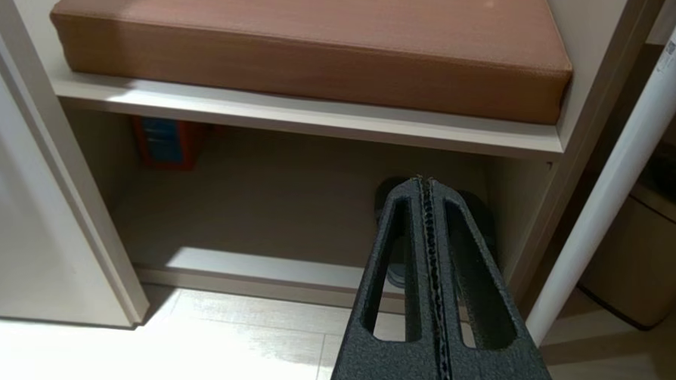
1. Of the spot at (x=591, y=227) and the spot at (x=263, y=103), which one is farther from the camera?
The spot at (x=263, y=103)
2. Find the depth of the spot at (x=280, y=7).
0.678 metres
3. What's the camera depth reading for the spot at (x=280, y=224)?
0.989 metres
4. If I'm looking through this camera, how far away is the spot at (x=584, y=11)?
0.585 metres
5. Can you see whether the spot at (x=157, y=41) or the spot at (x=113, y=297) is farther from the camera?
The spot at (x=113, y=297)
6. Let me check the distance from the spot at (x=280, y=7) to the spot at (x=591, y=227).
0.497 metres
7. Now find how far the spot at (x=280, y=224) is from the spot at (x=113, y=297).
0.326 metres
